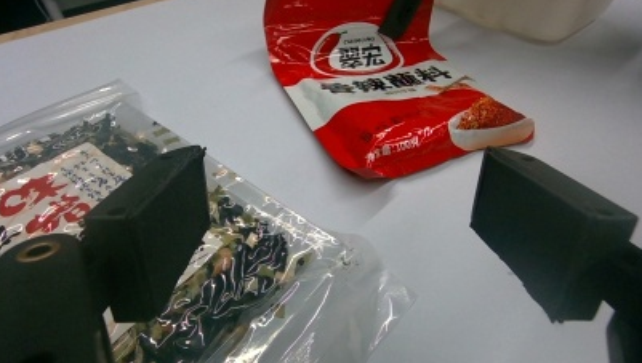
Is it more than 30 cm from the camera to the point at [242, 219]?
Nope.

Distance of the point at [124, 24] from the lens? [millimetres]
356 mm.

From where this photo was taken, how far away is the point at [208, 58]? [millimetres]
The camera is 314 mm from the point at [208, 58].

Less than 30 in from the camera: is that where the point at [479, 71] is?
Yep.

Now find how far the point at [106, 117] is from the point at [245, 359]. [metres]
Roughly 0.190 m.

